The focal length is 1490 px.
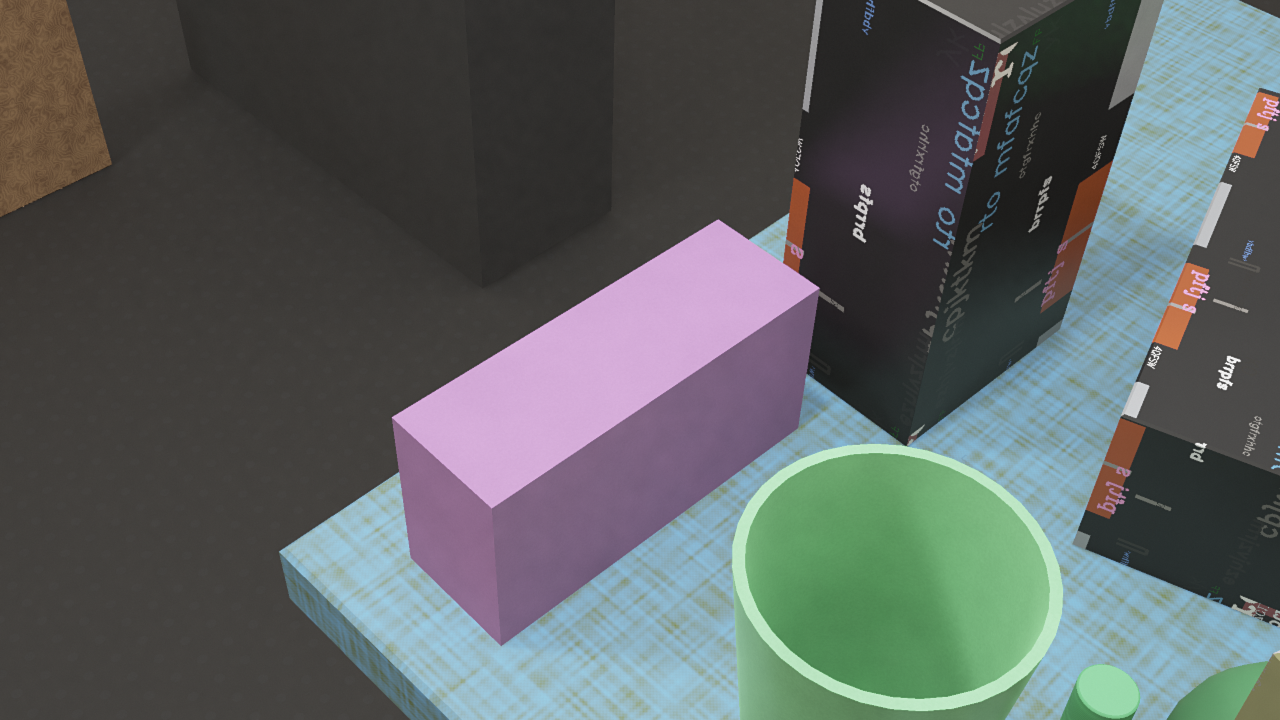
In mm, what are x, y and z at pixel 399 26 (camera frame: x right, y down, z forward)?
(-252, -350, 1564)

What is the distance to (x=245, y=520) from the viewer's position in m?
1.477

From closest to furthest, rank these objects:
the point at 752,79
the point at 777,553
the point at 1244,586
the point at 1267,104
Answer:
the point at 777,553 < the point at 1244,586 < the point at 1267,104 < the point at 752,79

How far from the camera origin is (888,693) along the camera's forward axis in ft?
1.402

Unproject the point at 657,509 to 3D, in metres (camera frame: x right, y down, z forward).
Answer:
(0.006, 0.049, 0.488)

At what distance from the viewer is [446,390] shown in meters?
0.447

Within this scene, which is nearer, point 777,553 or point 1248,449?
point 777,553

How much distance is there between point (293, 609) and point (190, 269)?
1.687ft

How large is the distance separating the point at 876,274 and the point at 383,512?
0.599 ft

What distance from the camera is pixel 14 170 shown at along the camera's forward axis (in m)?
1.766

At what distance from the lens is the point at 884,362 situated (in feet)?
1.680

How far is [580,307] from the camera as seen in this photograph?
474mm

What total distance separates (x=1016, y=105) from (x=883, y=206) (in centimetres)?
5.7

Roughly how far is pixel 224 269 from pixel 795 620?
56.76 inches

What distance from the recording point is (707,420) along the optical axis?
0.478 m

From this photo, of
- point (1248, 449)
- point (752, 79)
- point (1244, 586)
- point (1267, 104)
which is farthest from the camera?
point (752, 79)

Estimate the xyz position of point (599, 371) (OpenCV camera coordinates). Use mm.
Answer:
(-12, 4, 454)

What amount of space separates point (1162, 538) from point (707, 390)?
153 millimetres

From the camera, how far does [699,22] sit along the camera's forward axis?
213.5 cm

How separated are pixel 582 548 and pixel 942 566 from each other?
0.405ft

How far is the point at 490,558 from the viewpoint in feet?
1.424
